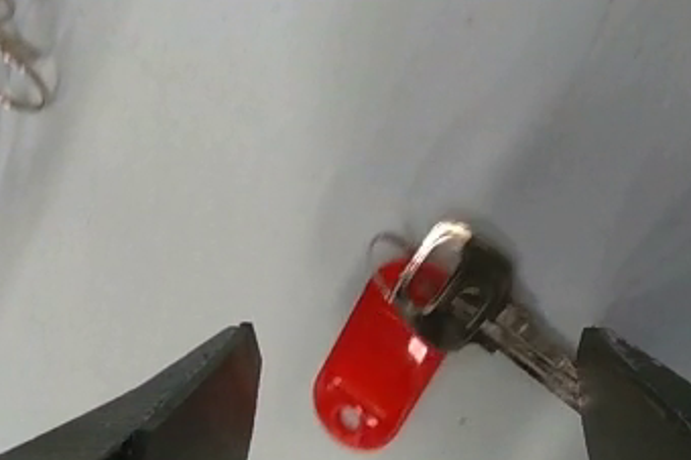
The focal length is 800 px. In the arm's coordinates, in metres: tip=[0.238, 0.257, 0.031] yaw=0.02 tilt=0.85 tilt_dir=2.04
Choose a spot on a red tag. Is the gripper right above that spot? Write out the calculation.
Red tag: pixel (381, 367)
Spot straight below the gripper: (441, 330)
Offset right in the image ≈ -0.014 m
Offset up in the image ≈ -0.011 m
Image right, in the arm's axes = (cos(yaw), sin(yaw)) = (cos(0.02), sin(0.02)) = (1.000, 0.020)
Image up, in the arm's axes = (-sin(yaw), cos(yaw)) = (-0.020, 1.000)
Move = offset right × image right + offset up × image up = -0.014 × (1.000, 0.020) + (-0.011) × (-0.020, 1.000) = (-0.014, -0.011) m
Target = tip + move = (0.238, 0.257) + (-0.014, -0.011) = (0.224, 0.246) m
Distance to move = √((-0.014)² + (-0.011)²) = 0.018 m
Lined up (within 0.02 m)? 0.018 < 0.02, so yes
